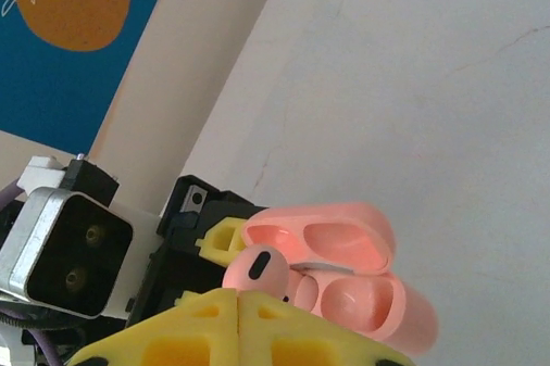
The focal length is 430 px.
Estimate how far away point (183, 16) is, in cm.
65.7
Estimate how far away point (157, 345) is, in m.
0.070
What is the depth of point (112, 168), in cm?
69.8
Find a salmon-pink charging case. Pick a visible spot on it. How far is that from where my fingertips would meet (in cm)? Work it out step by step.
Where the fingertips would meet: at (241, 311), depth ≈ 9.4 cm
Salmon-pink charging case: at (339, 244), depth ≈ 13.2 cm
Ahead = object depth - fingertip depth = 13.2 - 9.4 = 3.8 cm
Right of the fingertips ≈ 3.1 cm
Down from the fingertips ≈ -0.7 cm
Straight-line distance = √(ahead² + right² + down²) = √(3.8² + 3.1² + (-0.7)²) = 5.0 cm
